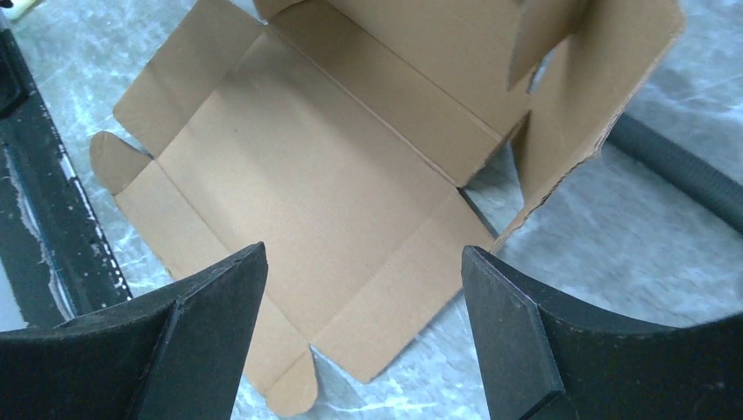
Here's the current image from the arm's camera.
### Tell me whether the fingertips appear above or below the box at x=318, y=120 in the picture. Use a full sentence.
In the picture, the fingertips are below the box at x=318, y=120.

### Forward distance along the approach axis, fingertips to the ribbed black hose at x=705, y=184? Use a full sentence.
The approach-axis offset between the TCP and the ribbed black hose at x=705, y=184 is 10.3 cm.

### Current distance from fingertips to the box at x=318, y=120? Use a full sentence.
The box at x=318, y=120 sits 23.9 cm from the gripper's fingertips.

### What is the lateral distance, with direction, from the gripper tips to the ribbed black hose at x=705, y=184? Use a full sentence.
Centering the tool tip on the ribbed black hose at x=705, y=184 calls for a sideways translation of 23.6 cm to the right.

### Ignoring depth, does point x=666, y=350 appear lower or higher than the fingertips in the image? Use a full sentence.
Point x=666, y=350 is lower in the image.

